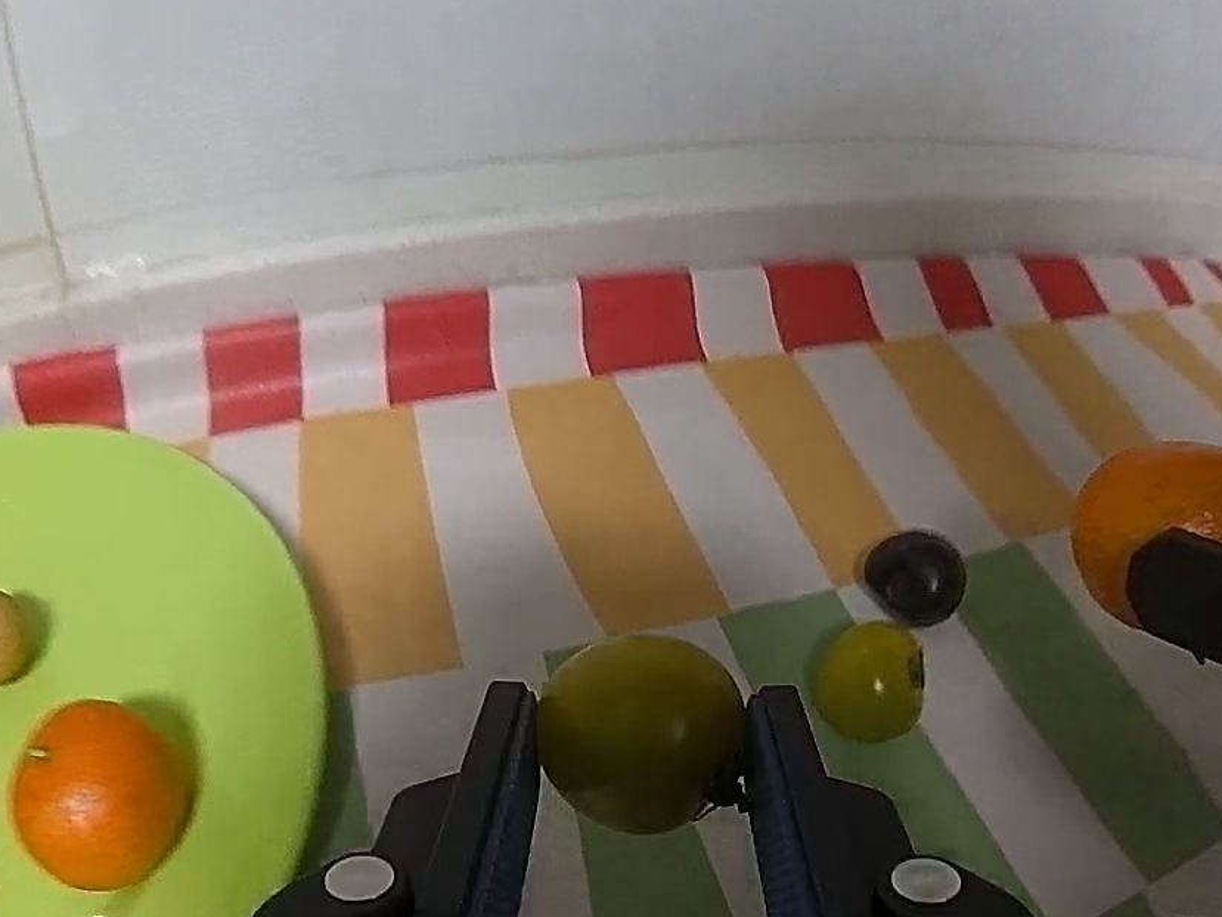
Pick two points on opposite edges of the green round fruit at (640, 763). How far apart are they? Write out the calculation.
True size ≈ 2.6 cm
Endpoints: (640, 635), (640, 835)
Size in the image = 835 - 635 = 200 px
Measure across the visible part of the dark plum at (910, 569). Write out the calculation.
True size ≈ 2.8 cm
Endpoints: (883, 539), (952, 617)
Size in the image = sqrt((952 - 883)^2 + (617 - 539)^2) = 104 px
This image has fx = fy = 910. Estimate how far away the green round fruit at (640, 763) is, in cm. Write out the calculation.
Depth = focal length * true size / size in the image = 910 * 2.6 / 200 = 11.8 cm
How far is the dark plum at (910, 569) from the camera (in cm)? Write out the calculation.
Depth = focal length * true size / size in the image = 910 * 2.8 / 104 = 24.5 cm
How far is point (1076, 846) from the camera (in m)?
0.191
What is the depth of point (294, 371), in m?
0.287
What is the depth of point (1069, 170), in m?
0.379
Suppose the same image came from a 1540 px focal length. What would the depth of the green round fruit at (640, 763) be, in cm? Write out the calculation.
Depth = focal length * true size / size in the image = 1540 * 2.6 / 200 = 20.0 cm
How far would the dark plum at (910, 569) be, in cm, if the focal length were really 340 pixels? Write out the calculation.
Depth = focal length * true size / size in the image = 340 * 2.8 / 104 = 9.2 cm
